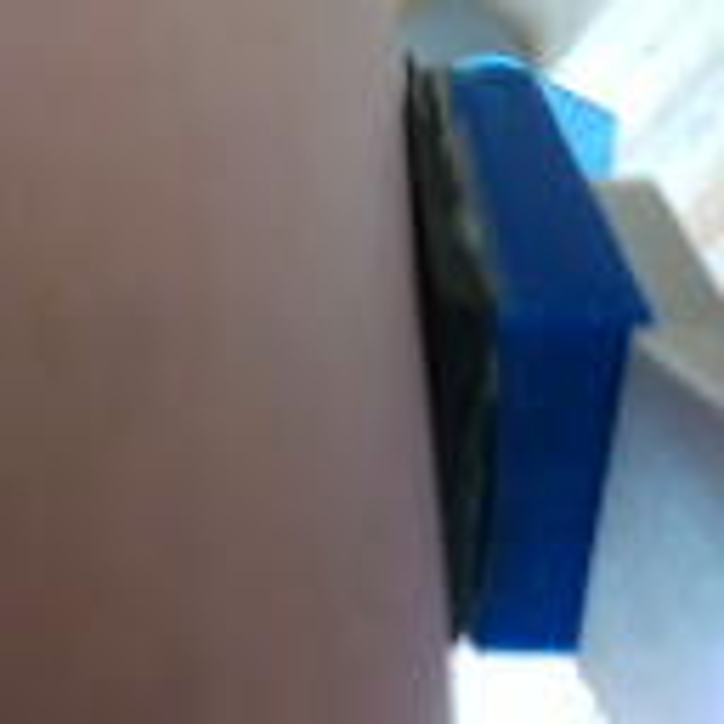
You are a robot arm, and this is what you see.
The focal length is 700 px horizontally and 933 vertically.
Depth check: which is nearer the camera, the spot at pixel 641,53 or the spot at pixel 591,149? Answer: Pretty sure it's the spot at pixel 591,149.
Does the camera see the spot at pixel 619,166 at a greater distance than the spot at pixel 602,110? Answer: yes
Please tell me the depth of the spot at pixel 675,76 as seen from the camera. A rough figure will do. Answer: I'd estimate 38 cm.
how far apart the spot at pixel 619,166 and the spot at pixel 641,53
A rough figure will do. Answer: Best guess: 5 cm.
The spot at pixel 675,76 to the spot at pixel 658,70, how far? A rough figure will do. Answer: approx 1 cm
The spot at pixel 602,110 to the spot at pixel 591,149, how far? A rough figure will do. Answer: Best guess: 2 cm.
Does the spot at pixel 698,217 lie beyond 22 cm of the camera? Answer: yes
